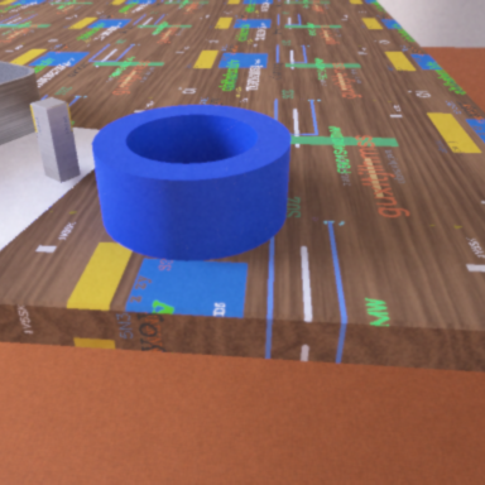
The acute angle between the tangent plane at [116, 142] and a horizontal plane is 0 deg.
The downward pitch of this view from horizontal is 33 deg.
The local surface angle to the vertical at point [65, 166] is 1 deg.
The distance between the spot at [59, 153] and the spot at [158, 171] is 119 millimeters.
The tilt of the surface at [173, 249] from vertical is 0 deg.
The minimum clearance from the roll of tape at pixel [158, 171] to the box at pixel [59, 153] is 40 millimeters.
